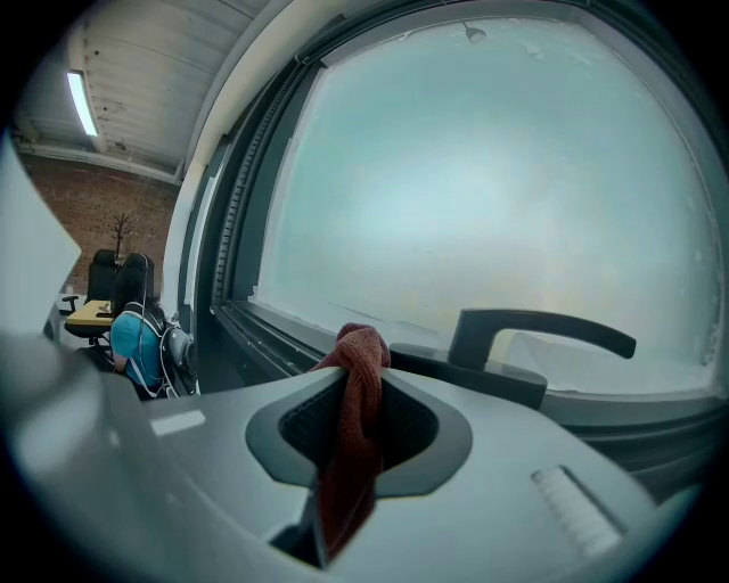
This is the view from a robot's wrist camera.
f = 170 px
Which is farther from the spot the photo was taken from, the cloth at (359, 349) or point (216, 320)?

Point (216, 320).

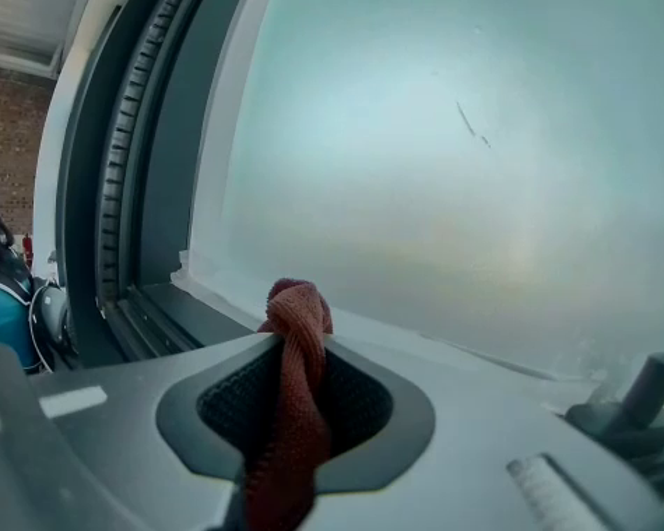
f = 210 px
Which is farther from the spot the photo was taken from, point (250, 239) or point (352, 115)?

Point (250, 239).

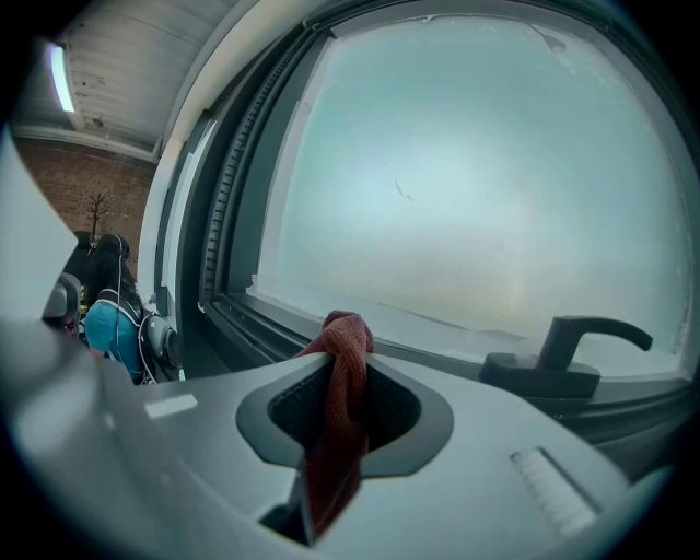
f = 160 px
Which is farther from the spot the photo was taken from, point (223, 254) or the cloth at (342, 404)?

Point (223, 254).

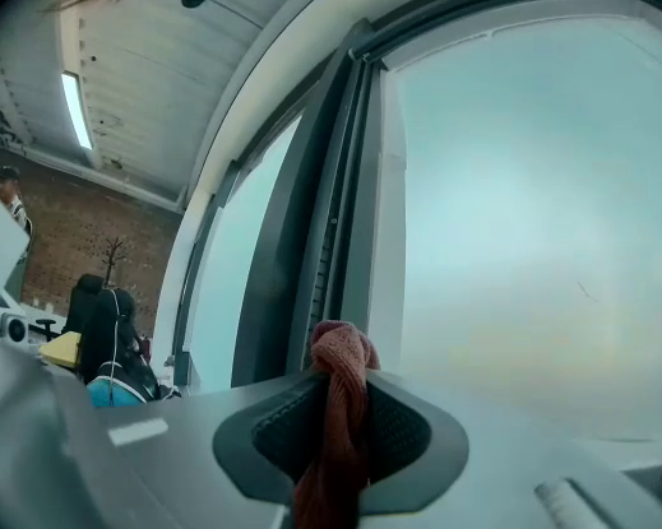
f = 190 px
Which is farther from the spot the photo was taken from, the cloth at (337, 437) or point (475, 126)?

Point (475, 126).

